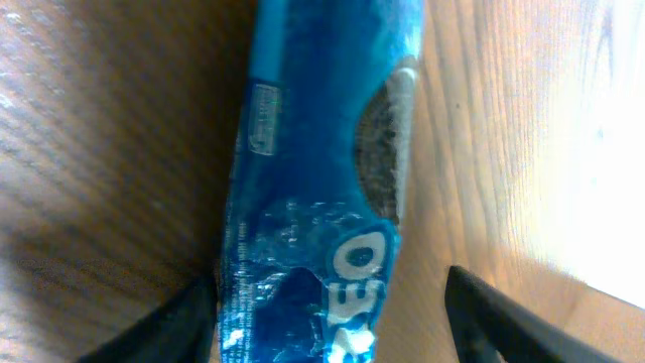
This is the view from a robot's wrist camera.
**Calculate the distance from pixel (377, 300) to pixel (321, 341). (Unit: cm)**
Roughly 1.9 centimetres.

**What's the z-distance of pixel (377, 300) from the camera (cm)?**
Roughly 9.2 centimetres.

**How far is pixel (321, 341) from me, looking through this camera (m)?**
Roughly 0.092 metres.

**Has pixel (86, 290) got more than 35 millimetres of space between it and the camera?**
Yes.

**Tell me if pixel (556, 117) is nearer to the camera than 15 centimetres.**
No.

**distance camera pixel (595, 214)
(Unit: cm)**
Roughly 50.7 centimetres.

